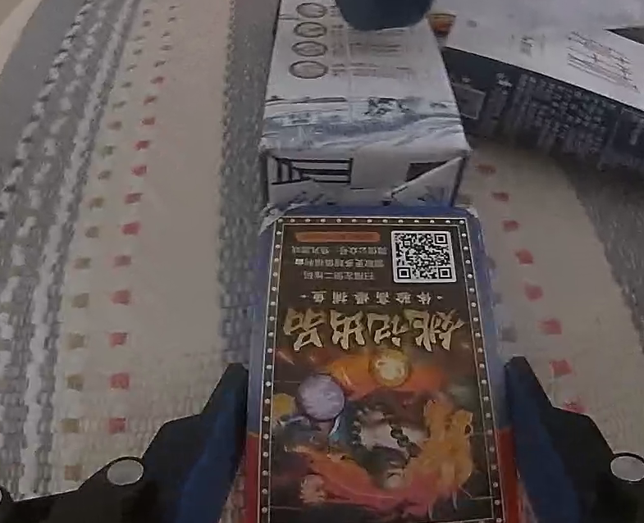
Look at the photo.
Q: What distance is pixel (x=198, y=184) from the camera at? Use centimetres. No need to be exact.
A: Approximately 16 centimetres.
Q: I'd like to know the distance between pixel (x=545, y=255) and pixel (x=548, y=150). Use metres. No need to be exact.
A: They're about 0.04 metres apart.
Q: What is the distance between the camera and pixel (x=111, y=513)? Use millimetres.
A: Looks like 67 millimetres.
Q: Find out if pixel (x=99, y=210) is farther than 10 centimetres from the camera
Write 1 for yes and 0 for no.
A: 1
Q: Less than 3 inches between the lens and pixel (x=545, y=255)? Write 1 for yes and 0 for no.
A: 0
